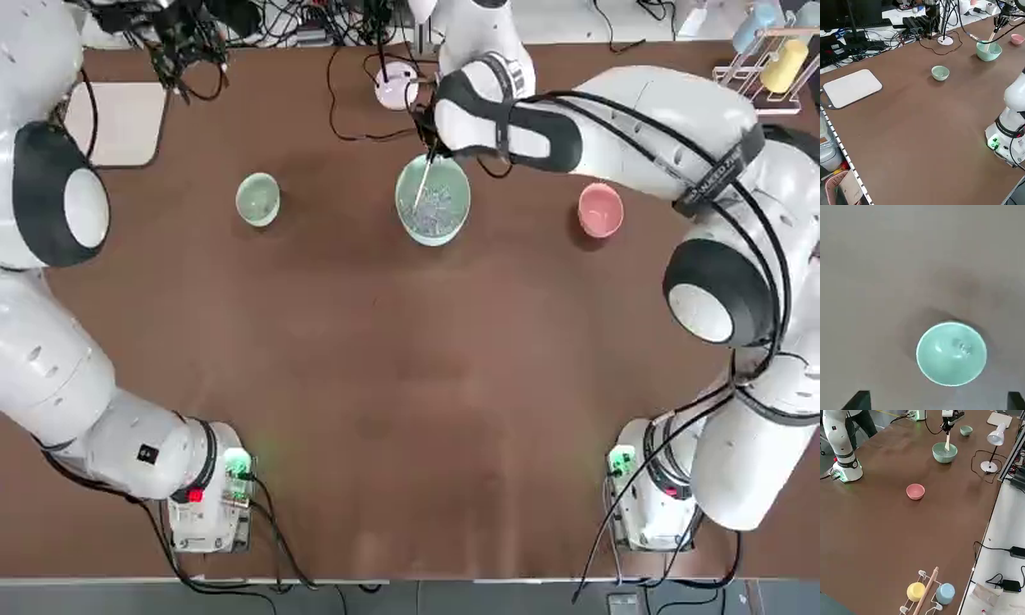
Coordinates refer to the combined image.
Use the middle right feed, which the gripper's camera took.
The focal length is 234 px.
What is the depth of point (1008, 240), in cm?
39.8
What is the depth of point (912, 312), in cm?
43.6
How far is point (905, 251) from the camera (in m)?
0.405
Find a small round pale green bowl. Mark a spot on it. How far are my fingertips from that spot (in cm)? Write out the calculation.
Where the fingertips would meet: pixel (940, 395), depth ≈ 15.6 cm
Small round pale green bowl: pixel (952, 353), depth ≈ 44.5 cm
Ahead = object depth - fingertip depth = 44.5 - 15.6 = 28.9 cm
Right of the fingertips ≈ 0.7 cm
Down from the fingertips ≈ 1.5 cm
Distance = sqrt(ahead^2 + right^2 + down^2) = sqrt(28.9^2 + 0.7^2 + 1.5^2) = 28.9 cm
